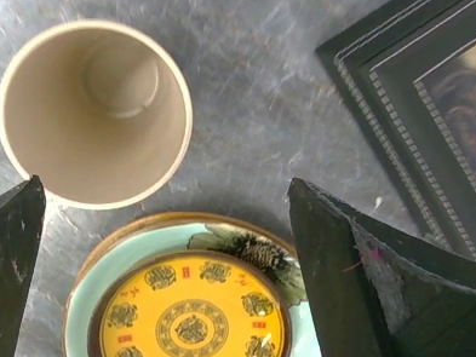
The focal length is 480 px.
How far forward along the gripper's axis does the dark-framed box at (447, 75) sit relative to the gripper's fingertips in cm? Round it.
11 cm
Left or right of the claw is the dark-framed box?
right
